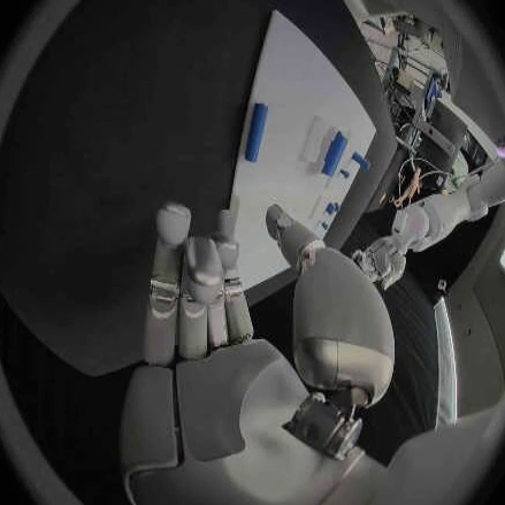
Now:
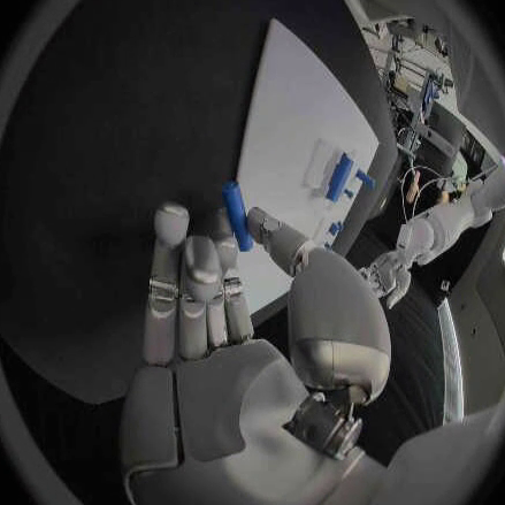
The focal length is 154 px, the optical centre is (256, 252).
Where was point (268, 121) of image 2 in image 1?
[269, 96]
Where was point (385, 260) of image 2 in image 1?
[381, 245]
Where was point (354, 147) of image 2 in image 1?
[350, 127]
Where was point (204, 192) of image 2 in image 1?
[211, 153]
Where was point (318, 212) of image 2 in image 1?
[315, 188]
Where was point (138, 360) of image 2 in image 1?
[139, 326]
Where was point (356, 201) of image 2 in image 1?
[353, 185]
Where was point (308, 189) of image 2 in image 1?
[305, 162]
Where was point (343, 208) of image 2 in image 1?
[340, 189]
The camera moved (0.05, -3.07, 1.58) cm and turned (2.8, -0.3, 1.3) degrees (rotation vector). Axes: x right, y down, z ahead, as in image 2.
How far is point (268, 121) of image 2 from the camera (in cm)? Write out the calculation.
Same point in image 1: (269, 96)
Lens distortion: too large to triangulate
Depth by eye ≈ 12.4 cm
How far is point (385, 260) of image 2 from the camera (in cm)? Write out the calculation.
Same point in image 1: (381, 245)
Lens distortion: too large to triangulate
Depth by eye ≈ 33.5 cm
